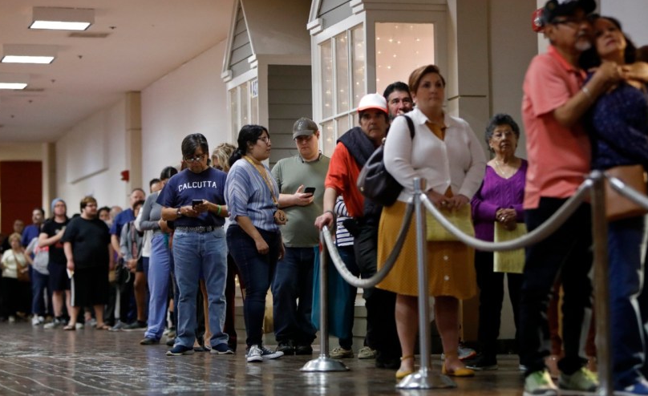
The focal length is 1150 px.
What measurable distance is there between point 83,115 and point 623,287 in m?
22.2

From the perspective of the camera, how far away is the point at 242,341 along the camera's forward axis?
10398mm

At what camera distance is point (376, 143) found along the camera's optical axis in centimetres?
687

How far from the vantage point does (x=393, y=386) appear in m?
5.41

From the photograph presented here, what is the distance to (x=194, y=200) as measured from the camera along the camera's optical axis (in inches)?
322

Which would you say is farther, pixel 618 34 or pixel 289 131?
pixel 289 131

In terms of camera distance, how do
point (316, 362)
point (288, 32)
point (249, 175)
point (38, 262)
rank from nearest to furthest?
point (316, 362)
point (249, 175)
point (288, 32)
point (38, 262)

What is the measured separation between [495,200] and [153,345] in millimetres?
4367

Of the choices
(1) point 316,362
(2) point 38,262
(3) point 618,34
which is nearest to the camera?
(3) point 618,34

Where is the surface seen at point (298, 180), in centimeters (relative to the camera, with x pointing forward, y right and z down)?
(822, -18, -12)

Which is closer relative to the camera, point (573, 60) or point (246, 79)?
point (573, 60)

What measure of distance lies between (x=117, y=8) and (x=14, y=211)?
22892mm

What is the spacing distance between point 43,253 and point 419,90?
12267 millimetres

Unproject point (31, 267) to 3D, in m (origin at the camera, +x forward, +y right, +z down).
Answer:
(18.11, -4.61, 1.09)

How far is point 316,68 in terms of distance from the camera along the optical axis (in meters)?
10.8

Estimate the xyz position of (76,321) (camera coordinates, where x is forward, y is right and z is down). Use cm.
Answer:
(1488, -321, 160)

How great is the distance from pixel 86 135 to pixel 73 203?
2917 mm

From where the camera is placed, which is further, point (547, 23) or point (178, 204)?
point (178, 204)

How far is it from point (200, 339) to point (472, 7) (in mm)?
3358

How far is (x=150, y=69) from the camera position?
64.0ft

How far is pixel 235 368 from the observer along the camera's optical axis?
6902 millimetres

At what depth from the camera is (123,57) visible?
1819 centimetres

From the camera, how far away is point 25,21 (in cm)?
1509
